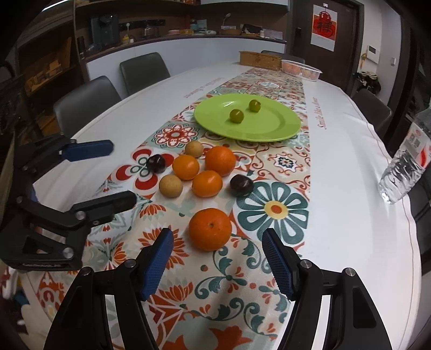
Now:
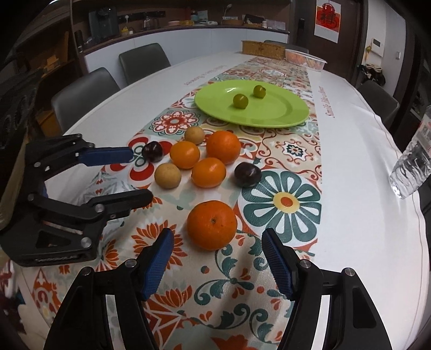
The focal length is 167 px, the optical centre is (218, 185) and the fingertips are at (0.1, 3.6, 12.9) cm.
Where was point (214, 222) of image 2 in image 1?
[212, 226]
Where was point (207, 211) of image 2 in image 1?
[206, 217]
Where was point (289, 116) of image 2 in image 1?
[282, 129]
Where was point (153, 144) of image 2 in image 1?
[157, 157]
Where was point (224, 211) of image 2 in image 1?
[220, 217]
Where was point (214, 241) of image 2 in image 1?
[212, 244]
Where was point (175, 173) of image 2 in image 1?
[177, 183]
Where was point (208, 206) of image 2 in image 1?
[206, 212]
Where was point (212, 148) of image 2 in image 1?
[210, 162]
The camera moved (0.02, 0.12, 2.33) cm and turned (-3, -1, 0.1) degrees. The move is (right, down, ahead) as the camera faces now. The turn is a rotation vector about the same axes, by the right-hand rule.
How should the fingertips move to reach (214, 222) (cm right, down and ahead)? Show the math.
Match in image 1: (212, 226)
Lens distortion: small
Corrected for the turn = (212, 226) rotated by (3, 1, -0.1) degrees = (215, 217)
Shift in y = 217 − 222 = -5 px, too small to triangulate
Depth by eye ≈ 12.0 cm
Right of the camera = (x − centre x) × depth / focal length = (214 − 218) × 12.0 / 167 = -0.3 cm
Down from the camera = (y − centre y) × depth / focal length = (222 − 185) × 12.0 / 167 = 2.7 cm
From the fingertips = (right, down, depth) − fingertips = (-0.3, 2.7, 12.0) − (0.1, 3.6, 12.9) = (-0.4, -0.9, -0.9) cm
Between the fingers? maybe
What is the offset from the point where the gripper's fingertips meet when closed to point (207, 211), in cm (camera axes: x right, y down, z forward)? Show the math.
Match in image 1: (206, 217)
Lens distortion: small
Corrected for the turn = (206, 217) rotated by (3, 1, -0.1) degrees = (209, 208)
Shift in y = 208 − 211 = -3 px, too small to triangulate
Depth by eye ≈ 12.5 cm
Right of the camera = (x − centre x) × depth / focal length = (207 − 218) × 12.5 / 167 = -0.8 cm
Down from the camera = (y − centre y) × depth / focal length = (211 − 185) × 12.5 / 167 = 1.9 cm
From the fingertips = (right, down, depth) − fingertips = (-0.8, 1.9, 12.5) − (0.1, 3.6, 12.9) = (-0.9, -1.7, -0.4) cm
Between the fingers? maybe
